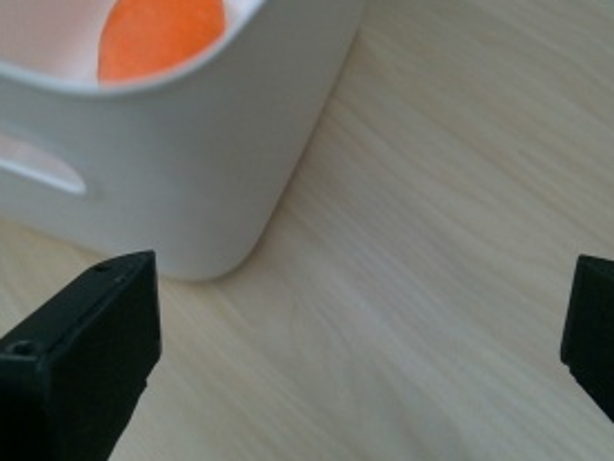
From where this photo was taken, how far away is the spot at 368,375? Roughly 0.233 m.
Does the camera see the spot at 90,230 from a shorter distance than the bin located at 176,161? No
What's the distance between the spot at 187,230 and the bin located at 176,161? Somewhere around 0.050 m.
